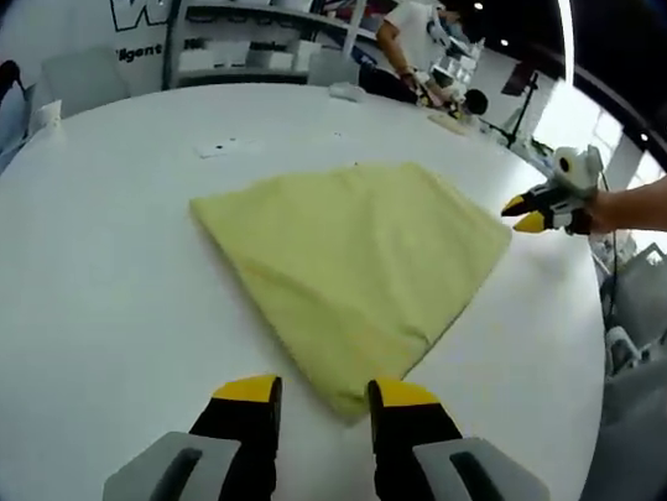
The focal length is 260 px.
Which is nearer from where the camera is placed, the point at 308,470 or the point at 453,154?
the point at 308,470

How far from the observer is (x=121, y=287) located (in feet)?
0.45

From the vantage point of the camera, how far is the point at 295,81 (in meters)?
2.10

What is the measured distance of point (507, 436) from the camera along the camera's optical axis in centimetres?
11.9

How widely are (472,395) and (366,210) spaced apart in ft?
0.64

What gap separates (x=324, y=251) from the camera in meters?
0.20

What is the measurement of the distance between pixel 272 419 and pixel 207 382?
0.07m

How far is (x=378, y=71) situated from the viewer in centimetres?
127.0

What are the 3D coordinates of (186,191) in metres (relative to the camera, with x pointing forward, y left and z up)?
(0.230, 0.147, 0.061)

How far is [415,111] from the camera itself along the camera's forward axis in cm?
106.0

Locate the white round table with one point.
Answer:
(78, 301)

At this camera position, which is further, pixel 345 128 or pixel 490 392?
pixel 345 128

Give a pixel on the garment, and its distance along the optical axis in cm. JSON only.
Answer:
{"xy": [355, 283], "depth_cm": 18.5}

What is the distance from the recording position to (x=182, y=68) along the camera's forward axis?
125.1cm

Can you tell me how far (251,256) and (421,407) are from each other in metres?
0.14

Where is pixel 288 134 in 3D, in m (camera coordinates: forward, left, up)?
(0.403, 0.073, 0.194)

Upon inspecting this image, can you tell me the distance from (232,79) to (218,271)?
2363 mm

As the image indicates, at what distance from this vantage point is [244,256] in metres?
0.18

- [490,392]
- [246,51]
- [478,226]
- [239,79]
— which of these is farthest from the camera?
[239,79]
